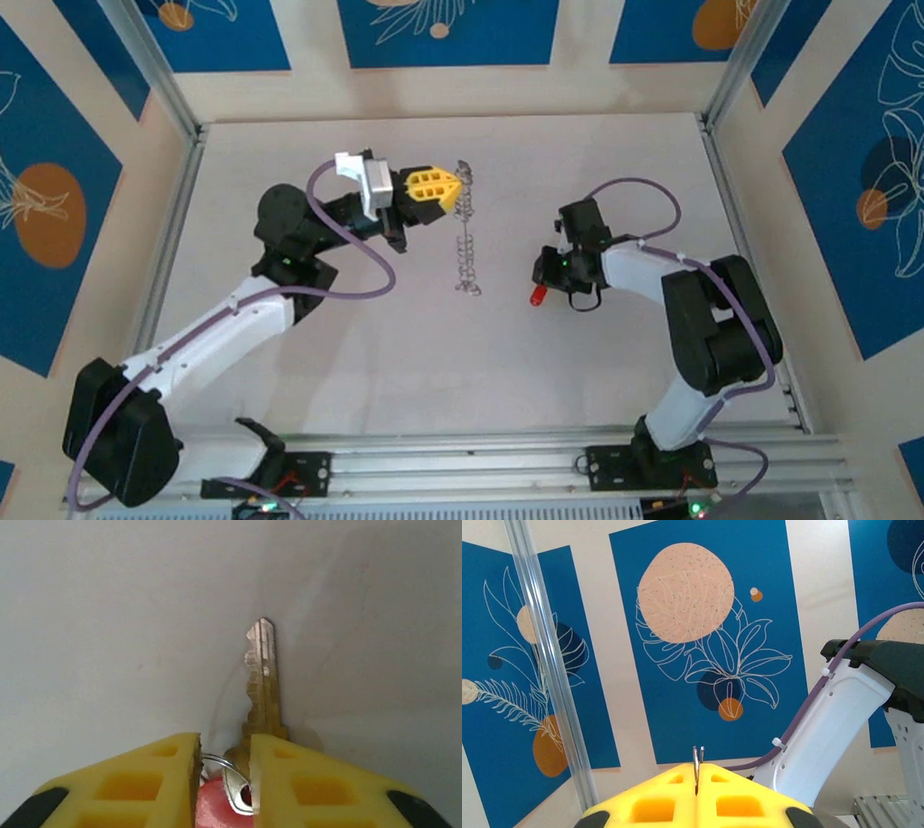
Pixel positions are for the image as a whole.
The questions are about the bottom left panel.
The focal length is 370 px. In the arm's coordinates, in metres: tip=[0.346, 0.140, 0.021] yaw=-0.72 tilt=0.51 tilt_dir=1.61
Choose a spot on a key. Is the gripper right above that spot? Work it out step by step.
Key: at (262, 676)
Going straight down, the gripper lands at: (236, 738)
Gap right in the image ≈ 0.007 m
Gap up in the image ≈ 0.018 m
Image right, in the arm's axes = (cos(yaw), sin(yaw)) = (cos(-0.72), sin(-0.72)) = (0.752, -0.659)
Image up, in the arm's axes = (-sin(yaw), cos(yaw)) = (0.659, 0.752)
Move = gap right * image right + gap up * image up = 0.007 * (0.752, -0.659) + 0.018 * (0.659, 0.752) = (0.017, 0.009) m
Target = tip + move = (0.346, 0.140) + (0.017, 0.009) = (0.363, 0.149) m
Distance to move = sqrt(0.017^2 + 0.009^2) = 0.019 m
Lined up (within 0.02 m)? 0.019 < 0.02, so yes
